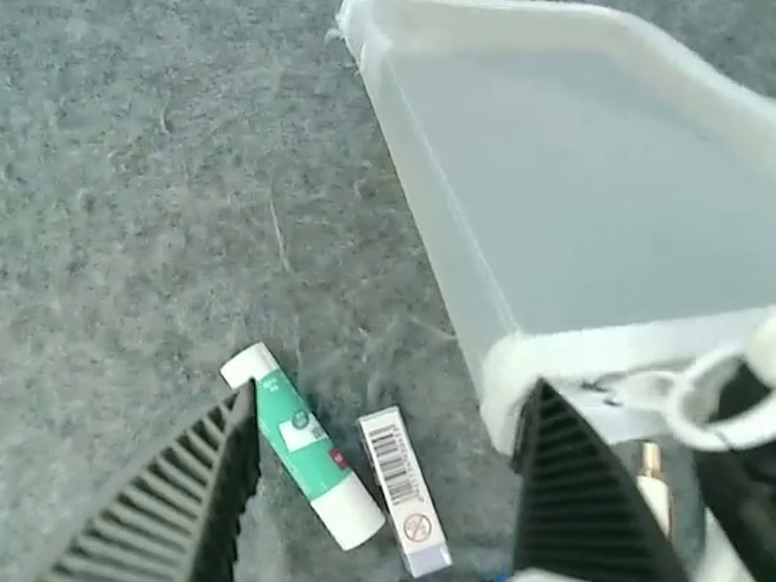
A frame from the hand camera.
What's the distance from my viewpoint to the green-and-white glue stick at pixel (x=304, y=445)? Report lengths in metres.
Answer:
0.237
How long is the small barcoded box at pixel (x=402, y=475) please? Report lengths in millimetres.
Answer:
61
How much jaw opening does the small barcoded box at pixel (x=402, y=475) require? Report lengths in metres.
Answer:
0.016
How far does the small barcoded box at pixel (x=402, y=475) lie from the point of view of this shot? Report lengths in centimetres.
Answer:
24.1
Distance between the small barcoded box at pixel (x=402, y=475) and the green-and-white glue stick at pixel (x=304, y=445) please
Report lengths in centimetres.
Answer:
3.9
